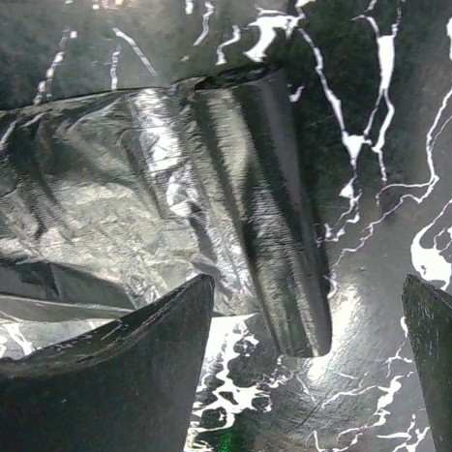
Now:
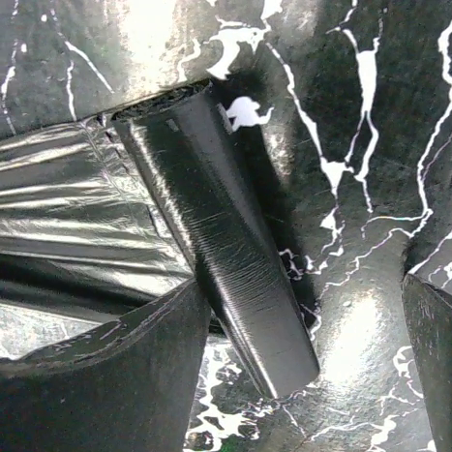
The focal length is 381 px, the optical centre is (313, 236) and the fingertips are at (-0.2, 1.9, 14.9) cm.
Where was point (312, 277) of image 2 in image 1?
[330, 244]
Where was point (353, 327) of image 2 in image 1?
[365, 291]
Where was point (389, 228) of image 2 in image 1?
[400, 195]
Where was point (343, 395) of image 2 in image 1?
[353, 359]
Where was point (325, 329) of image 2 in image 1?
[340, 295]
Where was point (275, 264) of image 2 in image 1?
[309, 235]
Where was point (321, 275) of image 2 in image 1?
[339, 242]
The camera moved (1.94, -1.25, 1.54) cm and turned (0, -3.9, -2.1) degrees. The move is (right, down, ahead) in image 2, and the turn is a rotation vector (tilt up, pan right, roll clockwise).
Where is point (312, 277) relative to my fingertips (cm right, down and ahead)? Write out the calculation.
Match in image 1: (330, 244)
Lens distortion: small
With the camera's turn undone = (330, 244) rotated by (0, 3.9, 2.1) degrees = (356, 245)
Disparity in x = 356 - 312 = 44 px
Pixels from centre = 356 - 313 = 43 px
Depth = (focal length * move right - pixels from centre * move ahead) / disparity = (381 * 1.94 - 43 * 1.54) / 44 = (739.14 - 66.22) / 44 = 672.92 / 44 = 15.3 cm
Right of the camera = (x - centre x) * depth / focal length = (312 - 313) * 15.3 / 381 = 0.0 cm
Down from the camera = (y - centre y) * depth / focal length = (277 - 236) * 15.3 / 381 = 1.6 cm
Offset = (right, down, depth) - fingertips = (0.0, 1.6, 15.3) - (-0.2, 1.9, 14.9) = (0.2, -0.3, 0.4) cm
Would the fingertips close on that exact spot? yes
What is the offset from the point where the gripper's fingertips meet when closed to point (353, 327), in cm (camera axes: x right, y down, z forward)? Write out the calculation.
Match in image 1: (365, 291)
Lens distortion: small
With the camera's turn undone = (365, 291) rotated by (0, 3.9, 2.1) degrees = (390, 294)
Disparity in x = 390 - 353 = 37 px
Pixels from centre = 390 - 313 = 77 px
Depth = (focal length * move right - pixels from centre * move ahead) / disparity = (381 * 1.94 - 77 * 1.54) / 37 = (739.14 - 118.58) / 37 = 620.56 / 37 = 16.8 cm
Right of the camera = (x - centre x) * depth / focal length = (353 - 313) * 16.8 / 381 = 1.8 cm
Down from the camera = (y - centre y) * depth / focal length = (327 - 236) * 16.8 / 381 = 4.0 cm
Offset = (right, down, depth) - fingertips = (1.8, 4.0, 16.8) - (-0.2, 1.9, 14.9) = (2.0, 2.1, 1.9) cm
Would the fingertips close on that exact spot? no
